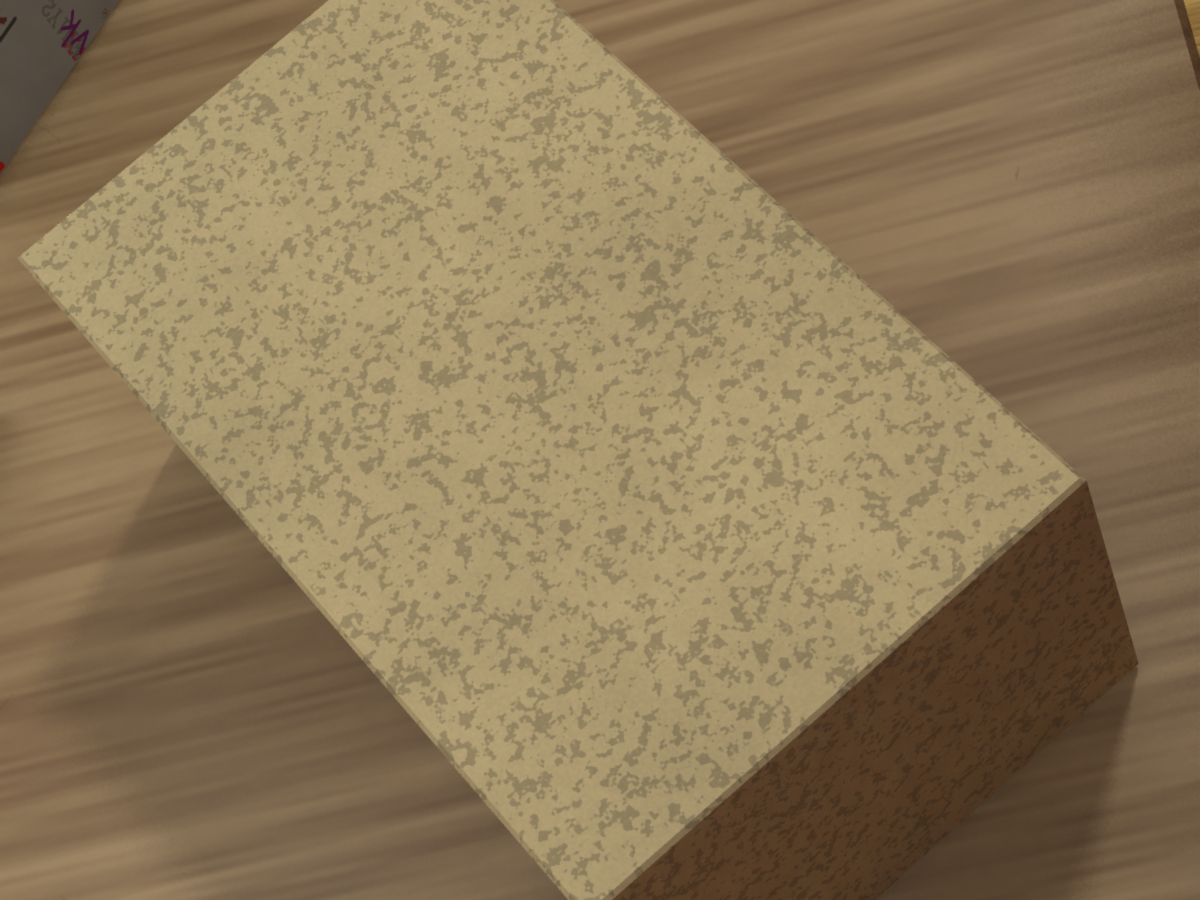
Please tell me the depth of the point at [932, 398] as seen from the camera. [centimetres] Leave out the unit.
48.2
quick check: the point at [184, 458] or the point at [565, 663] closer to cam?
point at [565, 663]
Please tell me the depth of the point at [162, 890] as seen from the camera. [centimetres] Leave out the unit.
56.8
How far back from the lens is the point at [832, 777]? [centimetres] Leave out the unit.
48.0
